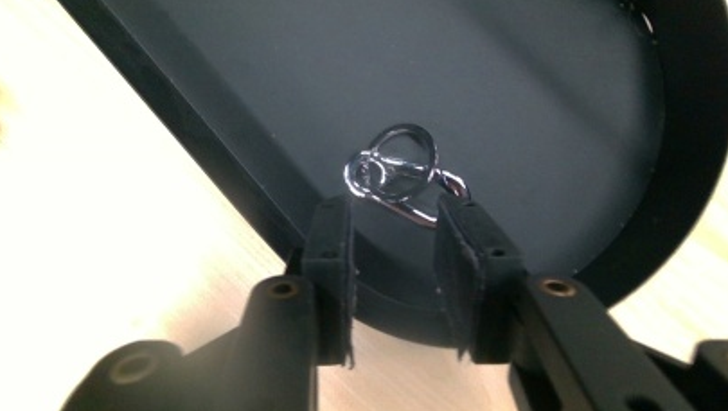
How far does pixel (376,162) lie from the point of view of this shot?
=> Roughly 15.5 centimetres.
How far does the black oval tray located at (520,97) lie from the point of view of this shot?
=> Roughly 14.8 centimetres.
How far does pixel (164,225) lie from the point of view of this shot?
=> Roughly 16.5 centimetres.
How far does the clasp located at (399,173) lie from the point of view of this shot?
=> Roughly 15.4 centimetres.
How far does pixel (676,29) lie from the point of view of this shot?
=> Roughly 13.1 centimetres.
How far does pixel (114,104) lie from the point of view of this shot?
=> Roughly 16.1 centimetres.
